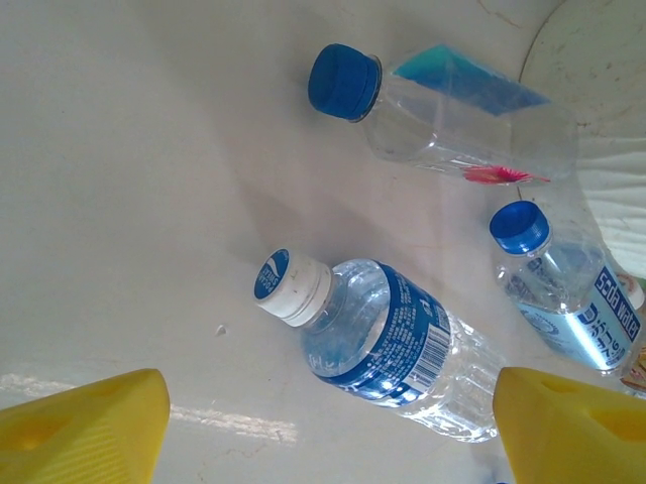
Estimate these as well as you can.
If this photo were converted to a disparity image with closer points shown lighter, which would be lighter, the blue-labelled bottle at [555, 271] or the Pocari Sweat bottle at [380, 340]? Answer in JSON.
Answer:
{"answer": "the Pocari Sweat bottle"}
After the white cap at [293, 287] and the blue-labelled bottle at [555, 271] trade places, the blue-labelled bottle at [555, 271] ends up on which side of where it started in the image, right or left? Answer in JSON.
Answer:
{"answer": "left"}
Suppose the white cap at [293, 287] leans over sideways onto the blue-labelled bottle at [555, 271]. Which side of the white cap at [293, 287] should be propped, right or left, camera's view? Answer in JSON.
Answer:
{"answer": "right"}
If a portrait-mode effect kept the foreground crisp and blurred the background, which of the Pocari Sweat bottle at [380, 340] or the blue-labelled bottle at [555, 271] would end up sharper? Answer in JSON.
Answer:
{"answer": "the Pocari Sweat bottle"}
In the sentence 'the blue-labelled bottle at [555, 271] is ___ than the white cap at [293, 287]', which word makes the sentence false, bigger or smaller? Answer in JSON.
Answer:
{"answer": "smaller"}
